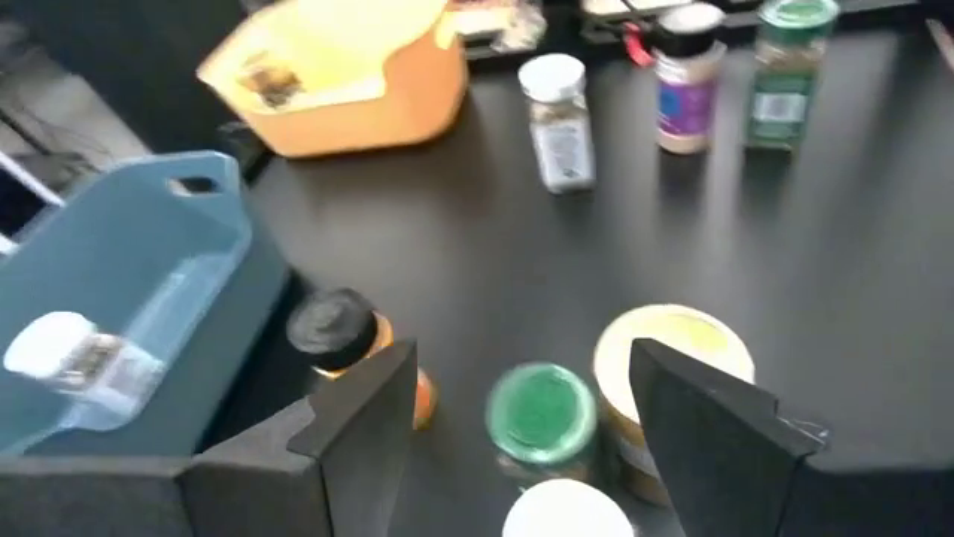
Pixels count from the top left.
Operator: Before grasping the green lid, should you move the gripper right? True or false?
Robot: True
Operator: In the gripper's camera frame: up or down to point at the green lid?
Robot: down
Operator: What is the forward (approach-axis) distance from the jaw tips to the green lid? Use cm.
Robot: 7.5
